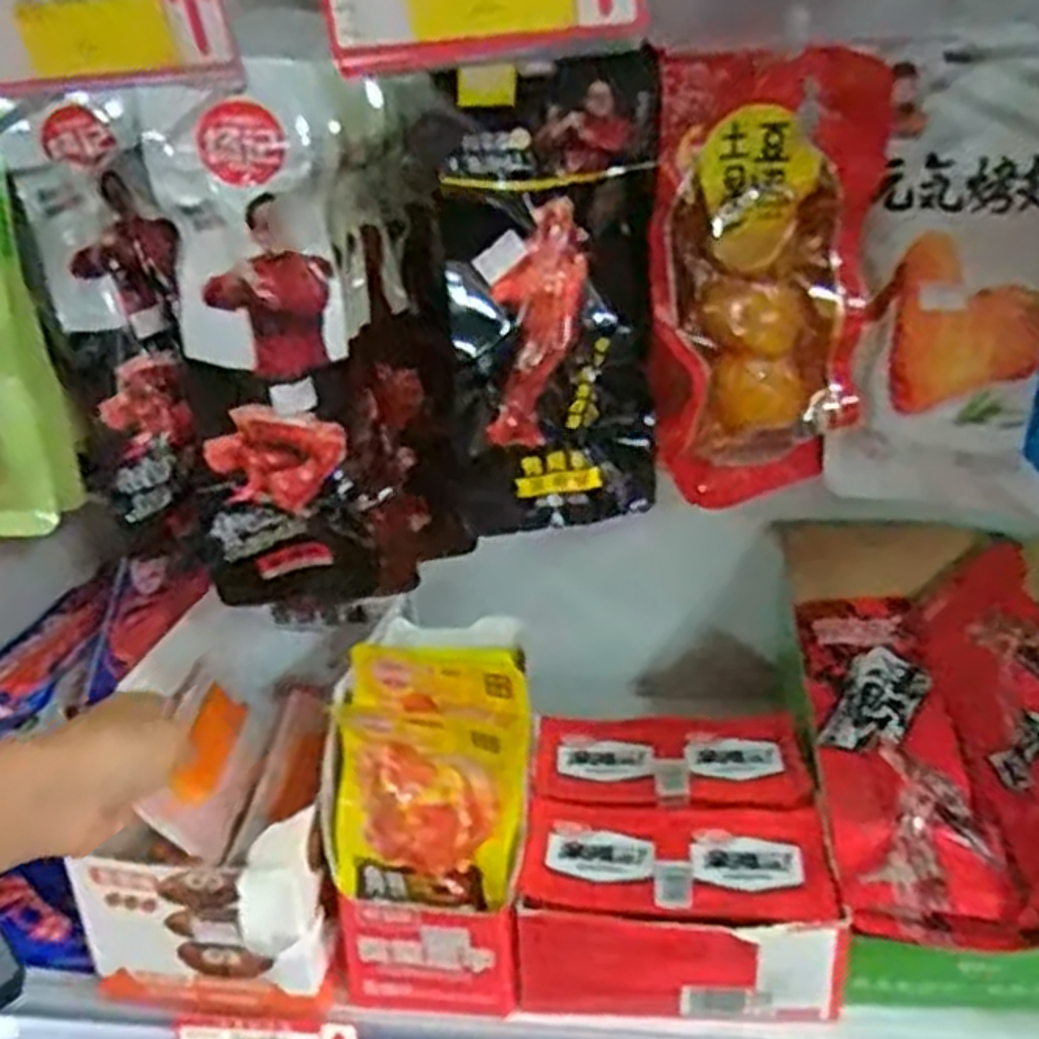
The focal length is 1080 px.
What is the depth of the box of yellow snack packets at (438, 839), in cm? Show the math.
Edge pixels: (436, 630), (412, 1008)
Real size: about 17.8 cm
Apparent size = sqrt((436 - 412)^2 + (1008 - 630)^2) = 379 px
Depth = focal length * real size / apparent size = 1080 * 17.8 / 379 = 50.7 cm
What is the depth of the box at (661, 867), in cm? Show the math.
Edge pixels: (517, 885), (836, 885)
Real size: about 16.4 cm
Apparent size = 836 - 517 = 319 px
Depth = focal length * real size / apparent size = 1080 * 16.4 / 319 = 55.5 cm
